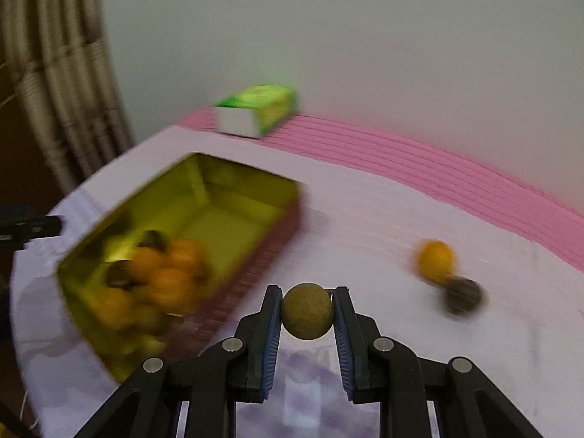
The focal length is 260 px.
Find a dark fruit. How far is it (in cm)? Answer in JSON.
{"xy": [462, 294], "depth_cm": 18.3}
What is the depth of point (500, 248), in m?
0.247
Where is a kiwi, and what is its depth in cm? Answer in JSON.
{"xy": [308, 311], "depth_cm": 10.4}
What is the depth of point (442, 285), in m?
0.222
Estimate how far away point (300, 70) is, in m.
0.444
